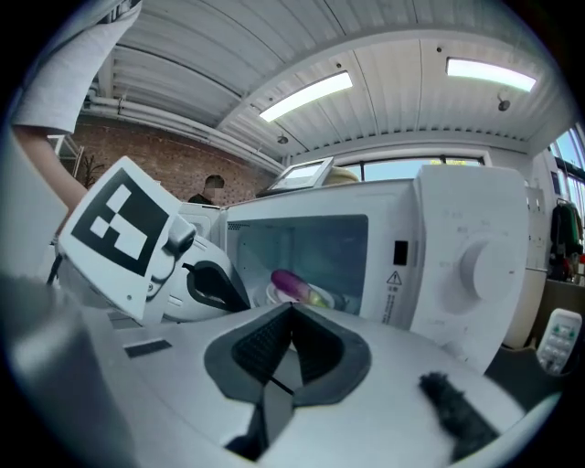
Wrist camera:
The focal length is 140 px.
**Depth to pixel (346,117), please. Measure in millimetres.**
1677 millimetres.

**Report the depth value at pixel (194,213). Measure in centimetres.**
24 centimetres.

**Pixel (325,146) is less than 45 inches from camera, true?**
No.

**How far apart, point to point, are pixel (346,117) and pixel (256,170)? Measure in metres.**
2.05 metres.

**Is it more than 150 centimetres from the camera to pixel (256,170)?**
Yes.

